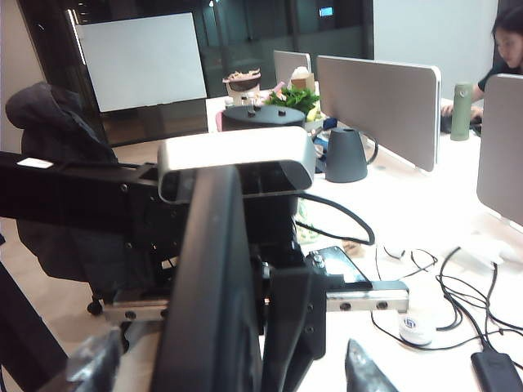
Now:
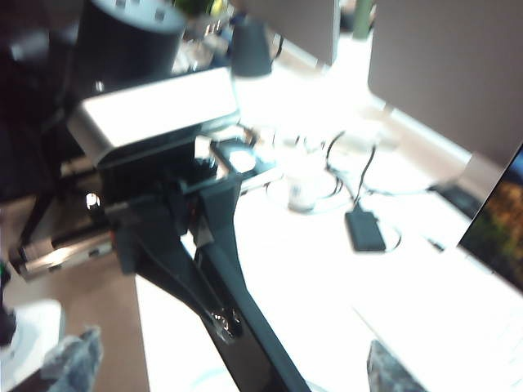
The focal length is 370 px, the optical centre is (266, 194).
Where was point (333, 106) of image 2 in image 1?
[440, 215]
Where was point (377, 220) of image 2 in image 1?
[516, 366]
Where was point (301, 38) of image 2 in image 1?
[397, 144]
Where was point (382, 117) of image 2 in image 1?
[501, 229]
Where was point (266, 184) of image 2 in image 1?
[371, 307]
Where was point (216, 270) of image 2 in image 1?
moved
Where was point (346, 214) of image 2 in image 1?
[473, 355]
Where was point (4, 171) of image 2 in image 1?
[115, 264]
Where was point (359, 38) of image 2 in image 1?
[459, 140]
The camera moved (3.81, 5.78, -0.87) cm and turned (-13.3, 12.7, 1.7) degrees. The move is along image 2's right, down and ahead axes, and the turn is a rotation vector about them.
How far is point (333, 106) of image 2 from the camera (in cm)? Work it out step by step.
Same point in image 1: (440, 215)
Lens distortion: small
With the camera's turn undone = (440, 215) rotated by (13.3, -12.7, -1.7) degrees = (349, 126)
Parallax in y = 126 - 106 = 20 px
Pixels from centre = 126 - 194 = -68 px
Depth = (focal length × move down - pixels from centre × move ahead) / parallax = (370 × 5.78 - (-68) × (-0.87)) / 20 = (2138.6 - 59.16) / 20 = 2079.44 / 20 = 104.0 cm
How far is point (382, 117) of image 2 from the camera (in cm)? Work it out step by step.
Same point in image 1: (501, 229)
Lens distortion: small
With the camera's turn undone = (501, 229) rotated by (13.3, -12.7, -1.7) degrees = (399, 138)
Parallax in y = 138 - 117 = 21 px
Pixels from centre = 138 - 194 = -56 px
Depth = (focal length × move down - pixels from centre × move ahead) / parallax = (370 × 5.78 - (-56) × (-0.87)) / 21 = (2138.6 - 48.72) / 21 = 2089.88 / 21 = 99.5 cm
